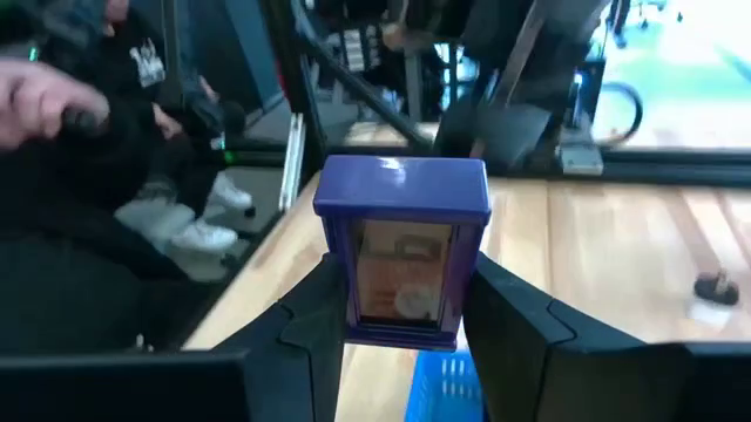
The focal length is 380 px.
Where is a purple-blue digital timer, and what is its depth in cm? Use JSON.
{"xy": [403, 206], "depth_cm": 7.7}
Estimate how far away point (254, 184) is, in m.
0.678
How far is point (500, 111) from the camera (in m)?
0.222
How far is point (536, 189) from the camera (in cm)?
54.6
